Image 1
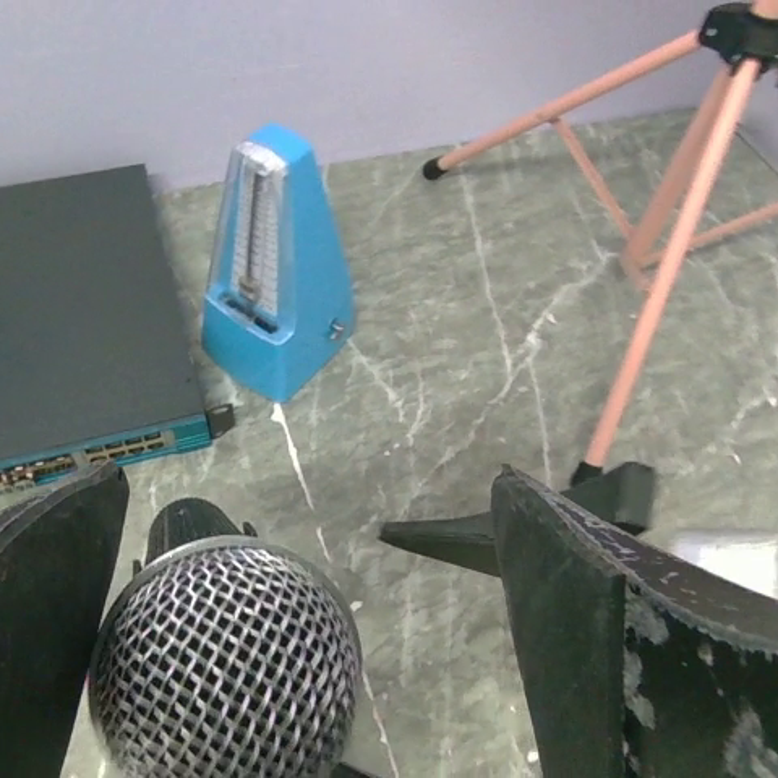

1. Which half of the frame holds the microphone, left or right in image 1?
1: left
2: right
1
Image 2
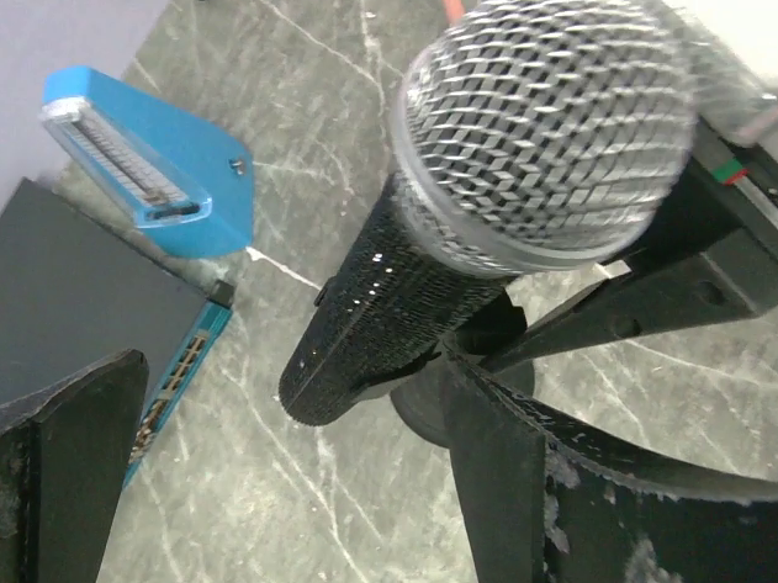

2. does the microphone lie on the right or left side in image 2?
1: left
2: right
2
